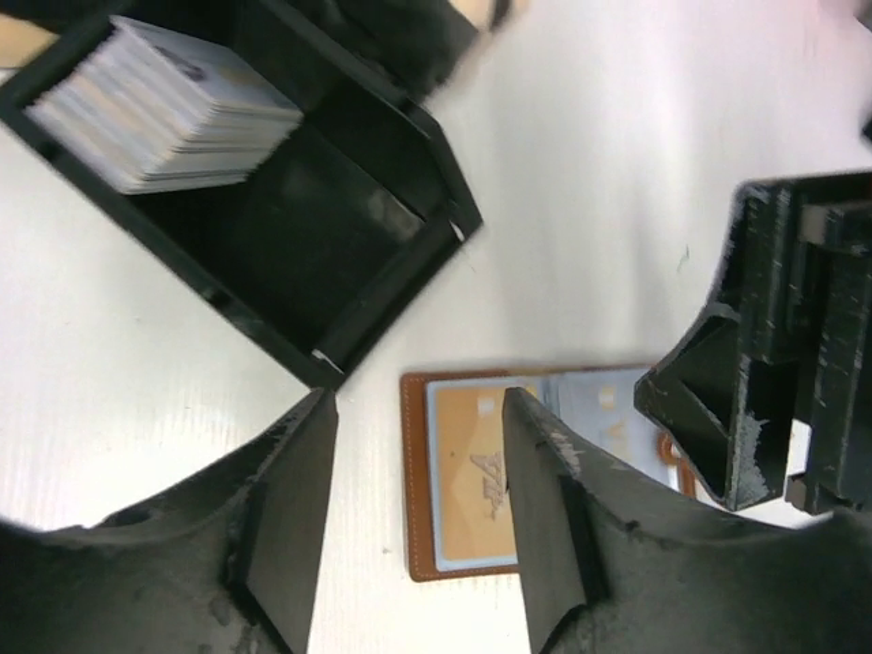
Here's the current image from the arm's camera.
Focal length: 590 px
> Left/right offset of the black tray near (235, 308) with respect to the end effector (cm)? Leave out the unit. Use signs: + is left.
7.3
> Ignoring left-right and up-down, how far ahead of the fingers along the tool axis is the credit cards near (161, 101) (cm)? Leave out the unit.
14.5
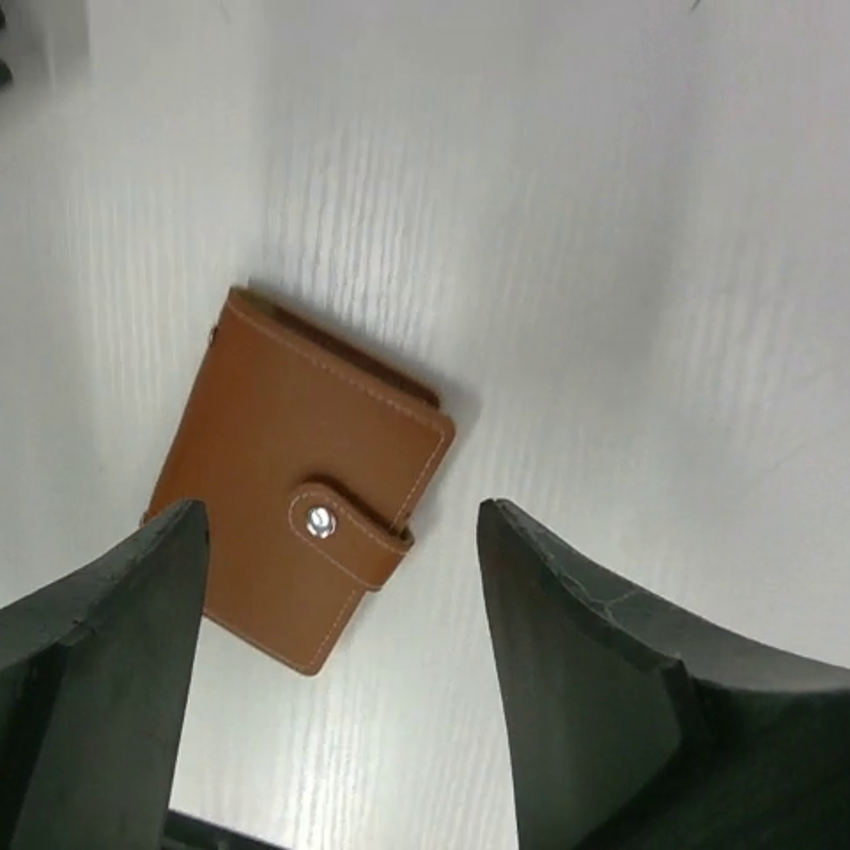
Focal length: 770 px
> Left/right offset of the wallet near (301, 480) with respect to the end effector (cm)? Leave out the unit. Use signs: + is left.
1.2
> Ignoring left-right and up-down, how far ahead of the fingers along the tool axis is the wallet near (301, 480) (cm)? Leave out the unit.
5.2
